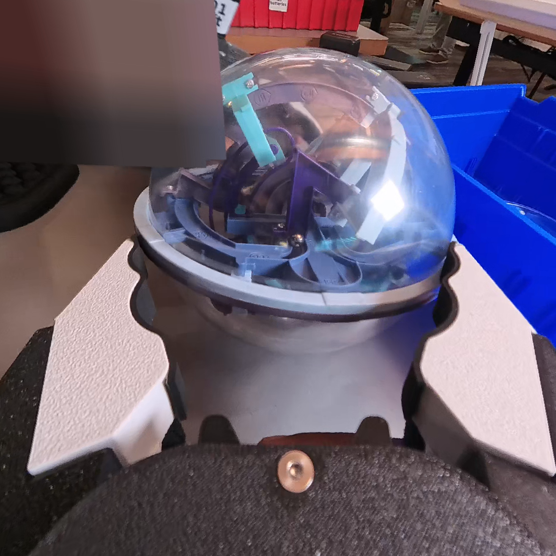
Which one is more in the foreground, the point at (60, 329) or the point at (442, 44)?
Closer: the point at (60, 329)
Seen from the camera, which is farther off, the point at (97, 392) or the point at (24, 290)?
The point at (24, 290), it's more distant.
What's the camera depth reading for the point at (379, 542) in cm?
4.4 cm from the camera.
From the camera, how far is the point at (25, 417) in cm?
The point at (25, 417) sits about 6.6 cm away.
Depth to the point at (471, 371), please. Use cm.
Approximately 6.9 cm.
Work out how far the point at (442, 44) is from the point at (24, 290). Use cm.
The distance is about 521.0 cm.
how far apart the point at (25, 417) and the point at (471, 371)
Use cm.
Around 9.4 cm.
